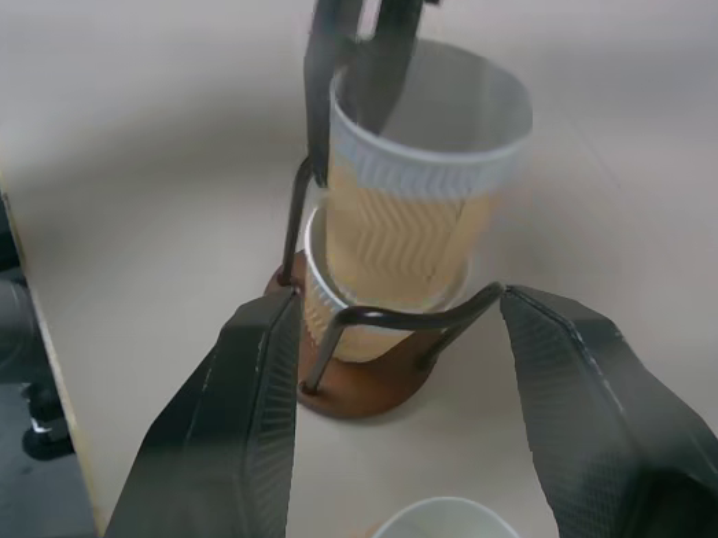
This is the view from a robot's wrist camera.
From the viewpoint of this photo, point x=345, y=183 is 19 cm away.
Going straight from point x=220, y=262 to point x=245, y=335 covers 25 cm.
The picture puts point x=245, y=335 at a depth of 8 cm.
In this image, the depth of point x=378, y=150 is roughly 17 cm.
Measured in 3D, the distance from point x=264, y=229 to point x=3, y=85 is 20 cm.
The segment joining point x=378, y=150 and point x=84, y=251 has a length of 22 cm.
